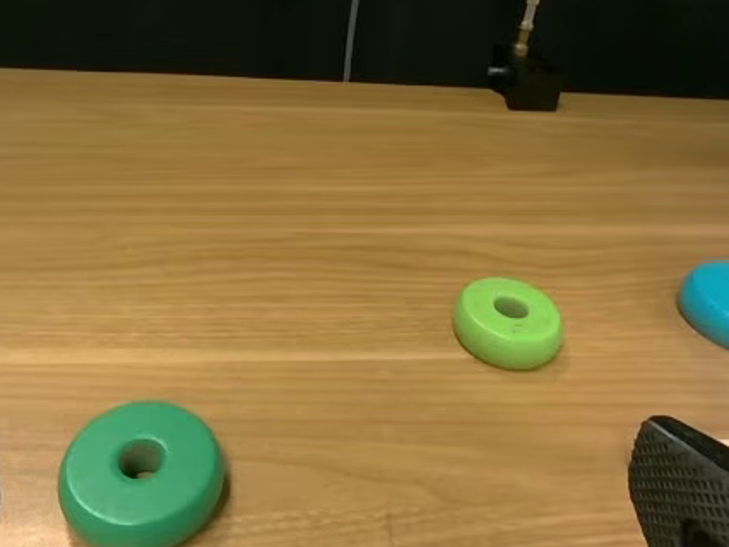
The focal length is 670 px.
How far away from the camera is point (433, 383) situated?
0.316 m

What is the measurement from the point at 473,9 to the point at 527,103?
154mm

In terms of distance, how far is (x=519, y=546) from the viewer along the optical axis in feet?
0.842

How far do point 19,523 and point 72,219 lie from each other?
19.7 cm

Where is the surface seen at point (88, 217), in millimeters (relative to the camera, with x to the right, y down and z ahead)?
(-164, -33, 382)

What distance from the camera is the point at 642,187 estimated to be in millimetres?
505

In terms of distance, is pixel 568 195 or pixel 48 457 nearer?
pixel 48 457

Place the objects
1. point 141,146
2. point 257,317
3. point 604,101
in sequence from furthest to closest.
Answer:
point 604,101 > point 141,146 > point 257,317

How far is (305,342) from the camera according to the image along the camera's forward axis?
32.5 centimetres

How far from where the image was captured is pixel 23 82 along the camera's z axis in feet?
1.709

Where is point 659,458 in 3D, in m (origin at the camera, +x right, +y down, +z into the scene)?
(0.033, 0.021, 0.081)

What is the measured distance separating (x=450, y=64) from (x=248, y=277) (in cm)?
45.4

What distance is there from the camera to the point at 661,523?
0.263ft

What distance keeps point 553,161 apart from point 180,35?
393mm

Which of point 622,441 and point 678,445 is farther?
point 622,441

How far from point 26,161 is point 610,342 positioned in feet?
1.221

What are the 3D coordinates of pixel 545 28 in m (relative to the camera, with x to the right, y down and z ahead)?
(0.198, -0.271, 0.737)

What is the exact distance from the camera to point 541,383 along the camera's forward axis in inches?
12.82

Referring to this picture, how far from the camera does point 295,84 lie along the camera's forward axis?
23.11 inches

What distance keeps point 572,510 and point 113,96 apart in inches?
17.50

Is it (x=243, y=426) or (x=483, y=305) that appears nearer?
(x=243, y=426)

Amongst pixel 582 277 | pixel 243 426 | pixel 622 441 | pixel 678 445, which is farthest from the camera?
pixel 582 277

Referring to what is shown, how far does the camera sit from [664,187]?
1.672 feet
